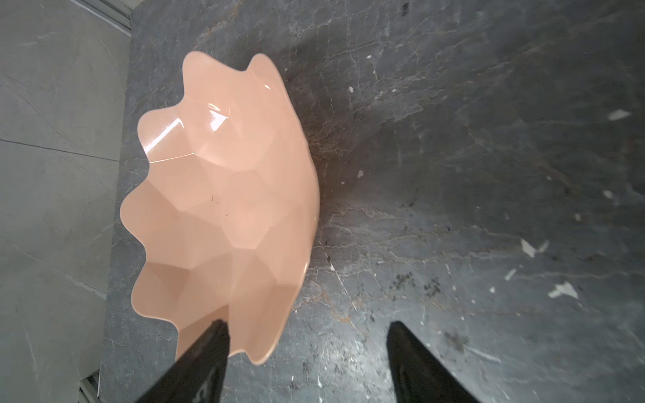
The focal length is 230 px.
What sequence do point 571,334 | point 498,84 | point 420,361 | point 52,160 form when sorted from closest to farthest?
point 420,361 → point 571,334 → point 498,84 → point 52,160

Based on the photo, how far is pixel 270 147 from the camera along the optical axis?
0.728 ft

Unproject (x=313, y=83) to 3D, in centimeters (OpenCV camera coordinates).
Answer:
(0.4, -10.5, 21.5)

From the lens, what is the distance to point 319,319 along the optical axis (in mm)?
199

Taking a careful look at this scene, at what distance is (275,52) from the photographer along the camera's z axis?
0.797ft

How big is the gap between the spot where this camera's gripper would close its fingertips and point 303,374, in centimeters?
14.7

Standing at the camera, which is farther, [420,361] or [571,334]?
[571,334]

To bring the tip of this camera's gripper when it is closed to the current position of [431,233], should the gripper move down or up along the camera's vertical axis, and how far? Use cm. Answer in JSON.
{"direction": "up", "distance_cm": 2.9}

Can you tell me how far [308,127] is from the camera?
0.216 m

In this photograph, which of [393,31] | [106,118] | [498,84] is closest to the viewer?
[498,84]

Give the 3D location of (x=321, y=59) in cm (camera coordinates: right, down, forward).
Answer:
(1.2, -12.4, 21.2)

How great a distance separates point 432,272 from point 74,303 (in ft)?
2.173

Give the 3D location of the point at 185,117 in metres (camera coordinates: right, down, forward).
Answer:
(-0.137, -0.087, 0.250)

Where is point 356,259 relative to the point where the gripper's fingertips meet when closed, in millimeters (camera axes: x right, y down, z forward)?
(39, -5, 91)

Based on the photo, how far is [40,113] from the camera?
40.7 centimetres

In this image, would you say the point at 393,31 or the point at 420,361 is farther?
the point at 393,31

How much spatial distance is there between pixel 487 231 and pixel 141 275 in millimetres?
322

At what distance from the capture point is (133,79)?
0.422m

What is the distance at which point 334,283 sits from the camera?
19.3 cm

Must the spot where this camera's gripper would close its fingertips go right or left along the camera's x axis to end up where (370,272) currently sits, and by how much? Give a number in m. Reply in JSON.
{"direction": "right", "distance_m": 0.049}

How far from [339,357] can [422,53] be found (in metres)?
0.233

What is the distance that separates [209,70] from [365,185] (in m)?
0.168

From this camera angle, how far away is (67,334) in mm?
457

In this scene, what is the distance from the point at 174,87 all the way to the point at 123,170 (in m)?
0.194

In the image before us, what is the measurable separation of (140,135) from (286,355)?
26.7cm

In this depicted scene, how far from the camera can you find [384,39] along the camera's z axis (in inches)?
7.17

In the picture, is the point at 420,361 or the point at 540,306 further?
the point at 540,306
